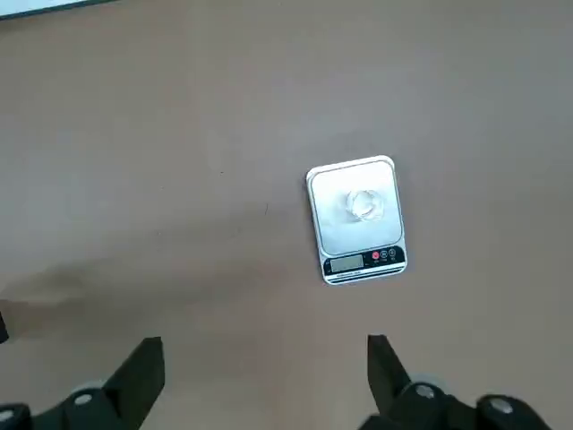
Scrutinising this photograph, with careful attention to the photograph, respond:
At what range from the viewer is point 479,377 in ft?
2.08

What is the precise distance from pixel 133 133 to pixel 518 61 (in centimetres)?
65.5

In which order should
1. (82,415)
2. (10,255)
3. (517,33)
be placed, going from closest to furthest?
(82,415)
(517,33)
(10,255)

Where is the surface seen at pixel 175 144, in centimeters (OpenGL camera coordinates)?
(-19.0, 12.2, -58.5)

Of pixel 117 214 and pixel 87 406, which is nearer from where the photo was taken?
pixel 87 406

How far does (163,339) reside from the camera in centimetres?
62.4

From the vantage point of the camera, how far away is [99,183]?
1.942ft

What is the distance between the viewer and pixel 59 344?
624 millimetres

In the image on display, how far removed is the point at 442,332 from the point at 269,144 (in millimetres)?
456

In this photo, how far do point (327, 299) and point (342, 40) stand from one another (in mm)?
441

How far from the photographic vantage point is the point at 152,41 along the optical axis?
56.7cm

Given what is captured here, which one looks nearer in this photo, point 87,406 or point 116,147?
point 87,406

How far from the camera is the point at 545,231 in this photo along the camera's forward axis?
1.982 ft

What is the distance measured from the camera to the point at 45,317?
0.62 metres

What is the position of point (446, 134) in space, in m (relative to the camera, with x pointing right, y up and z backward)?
(0.269, 0.139, -0.585)

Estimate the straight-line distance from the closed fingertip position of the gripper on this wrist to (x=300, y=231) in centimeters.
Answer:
45.0

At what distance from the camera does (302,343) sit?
0.63 metres

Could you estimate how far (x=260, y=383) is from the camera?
63.4 cm

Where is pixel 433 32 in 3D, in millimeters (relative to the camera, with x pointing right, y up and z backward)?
(241, 303, -567)

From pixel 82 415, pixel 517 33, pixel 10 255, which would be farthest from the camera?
pixel 10 255

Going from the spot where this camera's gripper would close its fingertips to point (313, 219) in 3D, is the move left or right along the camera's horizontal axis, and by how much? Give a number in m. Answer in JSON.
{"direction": "right", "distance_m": 0.052}

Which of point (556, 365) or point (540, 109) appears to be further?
point (556, 365)

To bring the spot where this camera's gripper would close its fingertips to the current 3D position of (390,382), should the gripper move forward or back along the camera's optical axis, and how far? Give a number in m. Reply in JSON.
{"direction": "back", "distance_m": 0.050}

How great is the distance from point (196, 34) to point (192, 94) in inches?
3.81

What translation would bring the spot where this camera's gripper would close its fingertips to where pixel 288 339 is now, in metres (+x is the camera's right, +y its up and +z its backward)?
(0.011, -0.166, -0.469)

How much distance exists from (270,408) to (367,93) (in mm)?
589

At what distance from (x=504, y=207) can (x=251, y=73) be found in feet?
1.61
